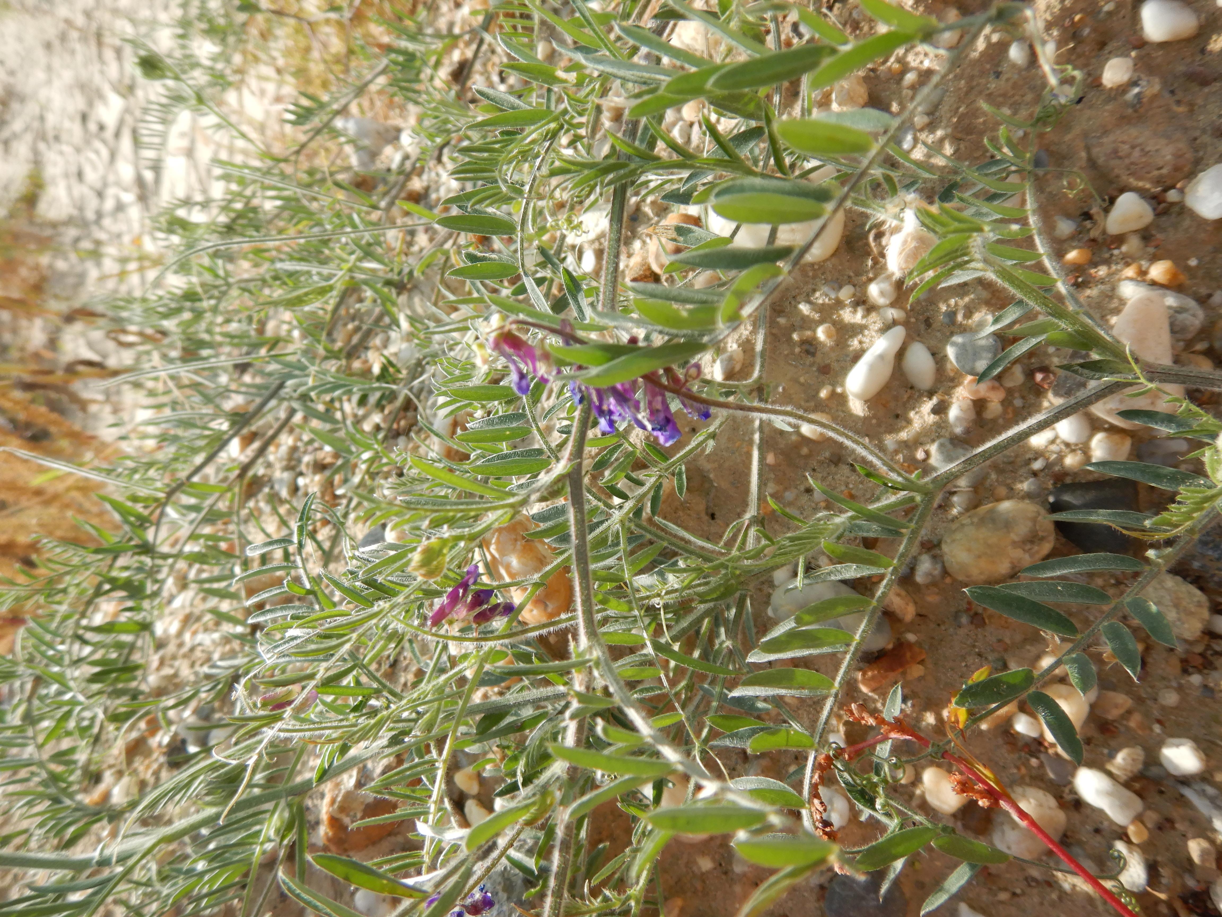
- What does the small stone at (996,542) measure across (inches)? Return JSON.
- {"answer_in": 0.7}
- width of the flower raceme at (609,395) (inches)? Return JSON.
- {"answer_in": 0.7}
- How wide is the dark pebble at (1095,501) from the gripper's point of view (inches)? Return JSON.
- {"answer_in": 0.7}
